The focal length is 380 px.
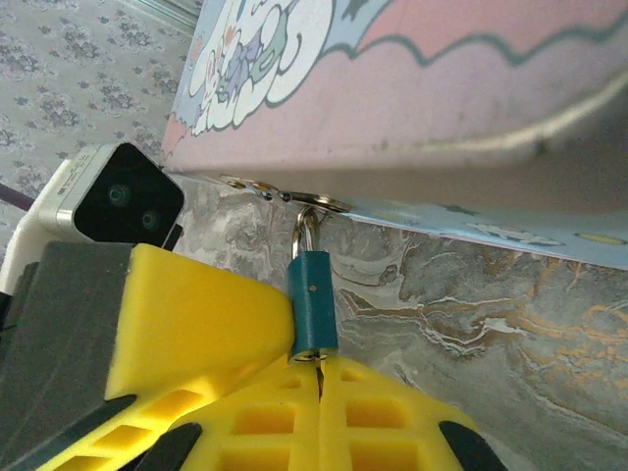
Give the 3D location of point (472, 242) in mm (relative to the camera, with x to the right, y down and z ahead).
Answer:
(46, 2, 113)

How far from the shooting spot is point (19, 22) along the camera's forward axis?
531 millimetres

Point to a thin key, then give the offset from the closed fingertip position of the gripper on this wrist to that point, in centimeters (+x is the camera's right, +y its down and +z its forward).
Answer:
(319, 371), offset (0.0, -0.5, -0.9)

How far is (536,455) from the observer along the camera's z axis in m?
0.086

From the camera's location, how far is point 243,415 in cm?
7.0

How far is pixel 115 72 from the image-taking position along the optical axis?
59.4 centimetres

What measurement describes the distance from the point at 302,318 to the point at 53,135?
0.613m

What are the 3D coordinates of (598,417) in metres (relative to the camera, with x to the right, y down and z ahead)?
(0.058, 0.038, 0.079)

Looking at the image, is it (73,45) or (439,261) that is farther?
(73,45)

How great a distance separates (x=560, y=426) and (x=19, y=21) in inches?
28.81

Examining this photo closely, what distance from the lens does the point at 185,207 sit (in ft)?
1.405

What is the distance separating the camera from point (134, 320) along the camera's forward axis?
7.4cm

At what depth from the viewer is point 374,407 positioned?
0.072 metres

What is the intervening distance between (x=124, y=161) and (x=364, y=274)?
102mm

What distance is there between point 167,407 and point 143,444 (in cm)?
1.3

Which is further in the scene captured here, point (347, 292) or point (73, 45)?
point (73, 45)

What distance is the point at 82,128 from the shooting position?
1.861 ft

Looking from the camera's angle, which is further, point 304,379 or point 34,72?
point 34,72
